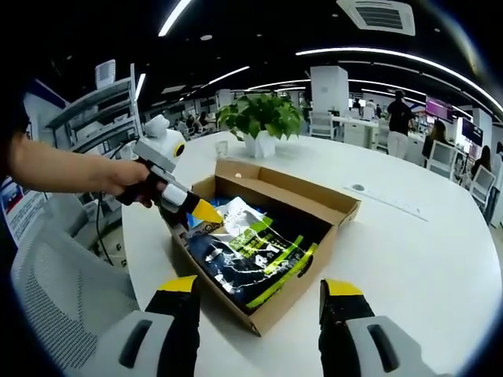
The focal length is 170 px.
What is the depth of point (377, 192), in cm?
41.3
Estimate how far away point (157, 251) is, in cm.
29.8
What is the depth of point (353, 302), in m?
0.07
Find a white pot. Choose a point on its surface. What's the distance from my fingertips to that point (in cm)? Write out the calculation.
Where the fingertips would meet: at (272, 269), depth ≈ 12.8 cm
White pot: at (261, 147), depth ≈ 70.1 cm
Ahead = object depth - fingertip depth = 70.1 - 12.8 = 57.3 cm
Right of the fingertips ≈ 0.1 cm
Down from the fingertips ≈ -29.5 cm
Straight-line distance = sqrt(ahead^2 + right^2 + down^2) = sqrt(57.3^2 + 0.1^2 + (-29.5)^2) = 64.4 cm
